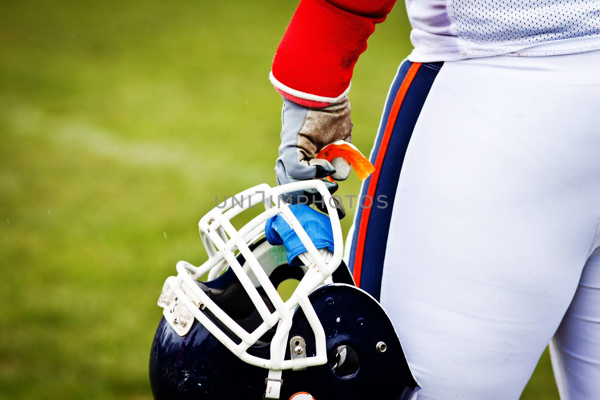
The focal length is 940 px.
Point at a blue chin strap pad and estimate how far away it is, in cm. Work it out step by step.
Pixel: (292, 239)
Edges: (265, 235), (330, 228)
Size in pixels = √((330 − 265)² + (235 − 228)²) = 65 px
Physical size ≈ 8.5 cm
Distance = focal length × physical size ÷ size in pixels = 940 × 8.5 ÷ 65 = 122.9 cm
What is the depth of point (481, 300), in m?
1.16
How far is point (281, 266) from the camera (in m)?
1.32
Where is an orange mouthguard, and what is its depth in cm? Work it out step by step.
Pixel: (348, 156)
Edges: (325, 146), (374, 170)
Size in pixels = √((374 − 325)² + (170 − 146)²) = 55 px
Physical size ≈ 7.1 cm
Distance = focal length × physical size ÷ size in pixels = 940 × 7.1 ÷ 55 = 121.3 cm
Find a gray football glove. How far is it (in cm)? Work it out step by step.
Pixel: (308, 144)
Edges: (306, 202), (317, 109)
Size in pixels = √((317 − 306)² + (202 − 109)²) = 94 px
Physical size ≈ 12.1 cm
Distance = focal length × physical size ÷ size in pixels = 940 × 12.1 ÷ 94 = 121.0 cm
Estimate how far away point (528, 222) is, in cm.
113.7
